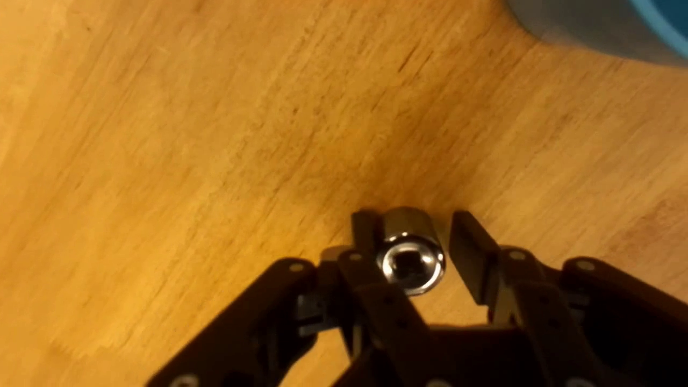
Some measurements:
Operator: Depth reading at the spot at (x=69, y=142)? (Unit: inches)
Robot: 6.6 in
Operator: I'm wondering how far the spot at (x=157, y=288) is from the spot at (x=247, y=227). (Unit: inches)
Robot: 2.2 in
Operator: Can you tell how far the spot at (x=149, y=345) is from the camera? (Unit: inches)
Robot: 7.9 in
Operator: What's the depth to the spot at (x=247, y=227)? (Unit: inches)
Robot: 6.9 in
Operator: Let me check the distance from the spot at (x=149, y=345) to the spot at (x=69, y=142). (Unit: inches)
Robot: 4.1 in
